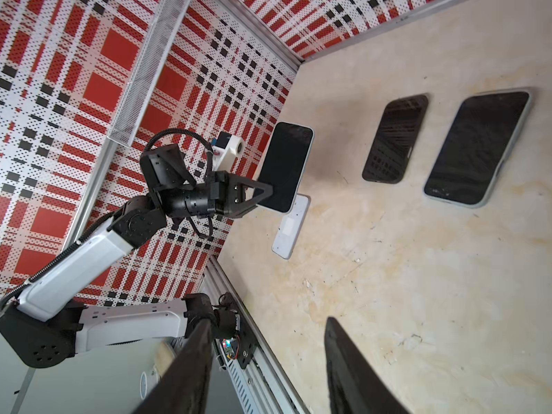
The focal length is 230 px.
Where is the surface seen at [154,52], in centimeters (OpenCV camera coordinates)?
(-32.4, -38.6, 59.2)

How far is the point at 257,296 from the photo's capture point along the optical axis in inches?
23.03

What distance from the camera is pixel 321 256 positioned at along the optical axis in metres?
0.471

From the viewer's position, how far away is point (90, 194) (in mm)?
613

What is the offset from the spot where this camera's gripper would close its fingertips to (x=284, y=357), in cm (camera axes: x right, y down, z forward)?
(2.1, 23.0, 37.0)

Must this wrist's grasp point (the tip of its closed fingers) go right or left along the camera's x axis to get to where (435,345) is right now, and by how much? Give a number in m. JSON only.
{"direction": "right", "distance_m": 0.200}

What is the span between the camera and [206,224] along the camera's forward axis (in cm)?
83.4

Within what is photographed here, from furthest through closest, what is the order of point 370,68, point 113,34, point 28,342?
1. point 113,34
2. point 370,68
3. point 28,342

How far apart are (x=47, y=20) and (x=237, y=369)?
889 millimetres

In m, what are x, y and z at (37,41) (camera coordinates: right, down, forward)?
(-0.562, -0.365, 0.508)

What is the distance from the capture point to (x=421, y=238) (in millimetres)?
345

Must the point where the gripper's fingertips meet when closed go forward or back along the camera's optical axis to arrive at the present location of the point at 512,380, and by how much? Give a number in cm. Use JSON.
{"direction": "forward", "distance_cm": 14.9}

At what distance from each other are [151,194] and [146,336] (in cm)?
28.5

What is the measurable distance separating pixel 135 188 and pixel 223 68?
45.3 centimetres

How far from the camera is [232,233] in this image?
31.35 inches

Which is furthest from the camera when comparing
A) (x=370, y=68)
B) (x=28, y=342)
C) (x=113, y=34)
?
(x=113, y=34)

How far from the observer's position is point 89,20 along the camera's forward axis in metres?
0.544

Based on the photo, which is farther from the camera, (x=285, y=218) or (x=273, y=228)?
(x=273, y=228)

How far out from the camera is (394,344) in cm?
32.9

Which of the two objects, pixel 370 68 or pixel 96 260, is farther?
pixel 370 68

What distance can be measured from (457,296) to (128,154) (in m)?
0.788

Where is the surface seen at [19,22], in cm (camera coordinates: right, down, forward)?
(-58.3, -39.1, 48.7)

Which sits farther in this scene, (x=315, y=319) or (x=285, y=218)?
(x=285, y=218)

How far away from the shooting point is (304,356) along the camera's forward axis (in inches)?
16.93

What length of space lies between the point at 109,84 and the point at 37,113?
17.9 cm

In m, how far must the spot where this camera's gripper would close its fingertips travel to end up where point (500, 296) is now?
0.307

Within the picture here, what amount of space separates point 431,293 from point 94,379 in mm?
1051
